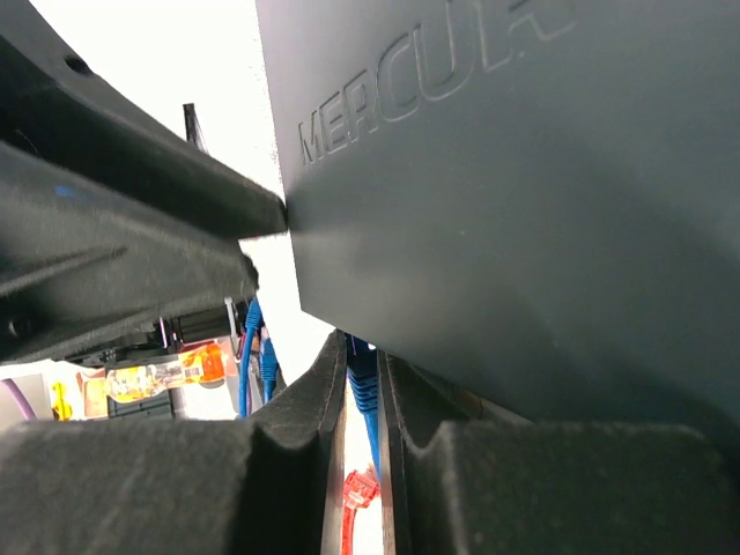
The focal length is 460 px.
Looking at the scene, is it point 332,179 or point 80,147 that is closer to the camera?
point 332,179

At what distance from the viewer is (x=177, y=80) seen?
564 millimetres

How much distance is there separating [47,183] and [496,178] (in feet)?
0.357

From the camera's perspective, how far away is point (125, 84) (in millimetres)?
541

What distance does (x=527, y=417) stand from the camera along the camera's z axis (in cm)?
6.0

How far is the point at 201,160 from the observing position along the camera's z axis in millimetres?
140

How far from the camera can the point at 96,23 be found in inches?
19.17

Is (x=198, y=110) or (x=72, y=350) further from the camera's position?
(x=198, y=110)

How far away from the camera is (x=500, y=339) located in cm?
6.2

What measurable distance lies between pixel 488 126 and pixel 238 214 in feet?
0.352

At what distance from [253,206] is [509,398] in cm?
10.7

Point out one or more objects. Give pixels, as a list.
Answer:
- blue plug (361, 399)

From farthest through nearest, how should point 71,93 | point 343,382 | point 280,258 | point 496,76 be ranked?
1. point 280,258
2. point 71,93
3. point 343,382
4. point 496,76

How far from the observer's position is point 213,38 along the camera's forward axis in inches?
13.67

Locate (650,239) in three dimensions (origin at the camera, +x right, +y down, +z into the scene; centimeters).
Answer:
(2.5, -0.4, 4.0)

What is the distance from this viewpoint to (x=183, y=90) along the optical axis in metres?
0.576

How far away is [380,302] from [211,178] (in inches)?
2.98

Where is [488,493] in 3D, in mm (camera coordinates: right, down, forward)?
(8, 14, 31)
